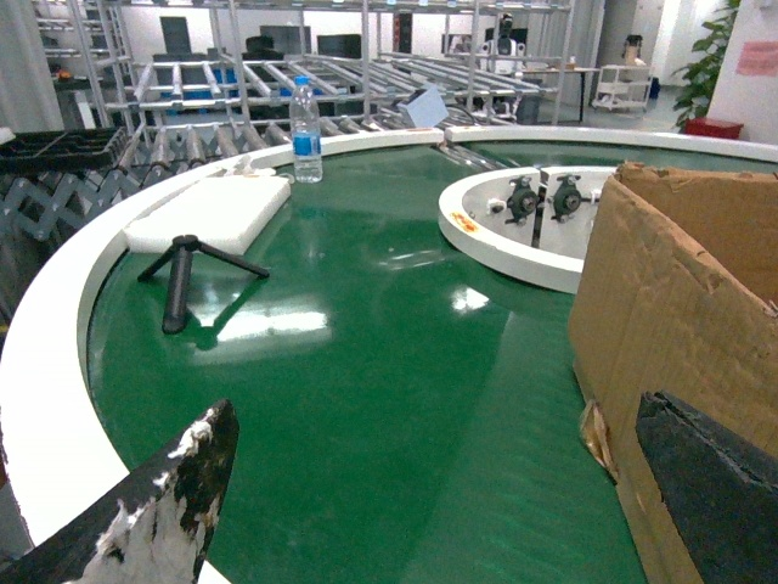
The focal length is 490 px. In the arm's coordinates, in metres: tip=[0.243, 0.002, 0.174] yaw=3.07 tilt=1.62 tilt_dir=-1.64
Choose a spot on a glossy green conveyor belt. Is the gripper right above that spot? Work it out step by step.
Glossy green conveyor belt: at (365, 366)
Going straight down, the gripper lands: below the picture
Offset right in the picture ≈ -0.043 m
Offset up in the picture ≈ 0.332 m
Picture right, in the arm's axes = (cos(yaw), sin(yaw)) = (cos(3.07), sin(3.07)) = (-0.997, 0.072)
Picture up, in the arm's axes = (-sin(yaw), cos(yaw)) = (-0.072, -0.997)
Move = offset right * picture right + offset up * picture up = -0.043 * (-0.997, 0.072) + 0.332 * (-0.072, -0.997) = (0.019, -0.334) m
Goal = tip + move = (0.243, 0.002) + (0.019, -0.334) = (0.262, -0.332) m
Length of the move = sqrt(0.019^2 + (-0.334)^2) = 0.335 m
Lined up (within 0.02 m)? 0.335 >= 0.02, so no
